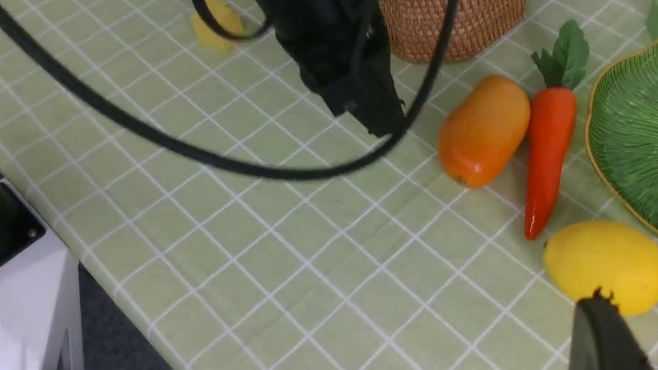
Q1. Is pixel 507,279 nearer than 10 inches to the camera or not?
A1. No.

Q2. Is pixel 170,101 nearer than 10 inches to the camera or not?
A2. No.

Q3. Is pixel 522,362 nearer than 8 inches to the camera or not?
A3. No.

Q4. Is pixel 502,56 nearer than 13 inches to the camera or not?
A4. No.

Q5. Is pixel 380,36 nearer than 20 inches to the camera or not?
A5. Yes.

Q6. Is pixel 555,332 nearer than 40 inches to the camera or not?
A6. Yes.

